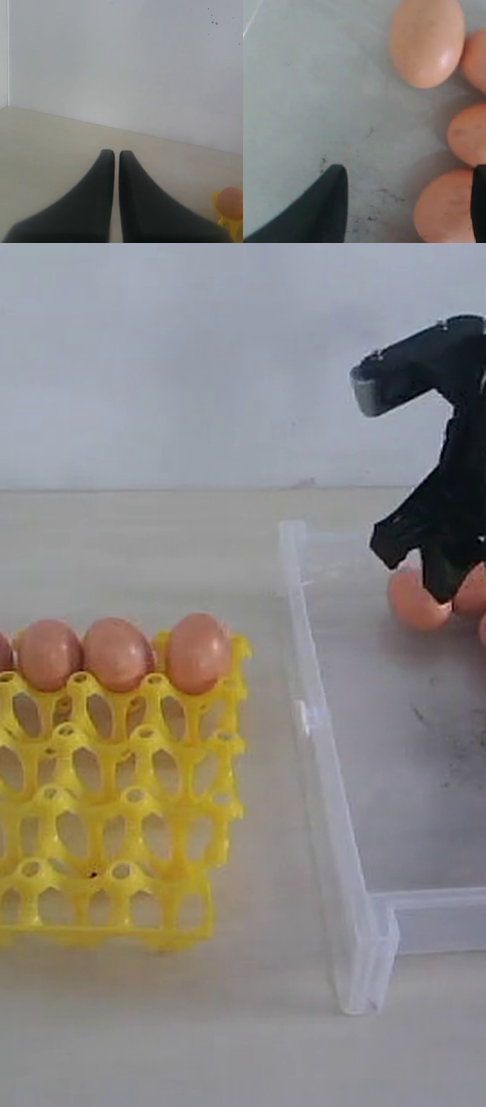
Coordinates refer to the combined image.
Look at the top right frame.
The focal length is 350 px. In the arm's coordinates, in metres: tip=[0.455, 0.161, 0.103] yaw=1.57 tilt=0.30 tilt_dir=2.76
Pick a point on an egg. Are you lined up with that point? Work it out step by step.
Egg: pixel (448, 213)
Going straight down, the gripper lands at: (393, 133)
Gap right in the picture ≈ 0.028 m
Gap up in the picture ≈ -0.037 m
Picture right, in the arm's axes = (cos(yaw), sin(yaw)) = (cos(1.57), sin(1.57)) = (0.001, 1.000)
Picture up, in the arm's axes = (-sin(yaw), cos(yaw)) = (-1.000, 0.001)
Move = gap right × picture right + gap up × picture up = 0.028 × (0.001, 1.000) + (-0.037) × (-1.000, 0.001) = (0.037, 0.028) m
Target = tip + move = (0.455, 0.161) + (0.037, 0.028) = (0.492, 0.189) m
Distance to move = √(0.037² + 0.028²) = 0.046 m
Lined up (within 0.02 m)? 0.046 ≥ 0.02, so no
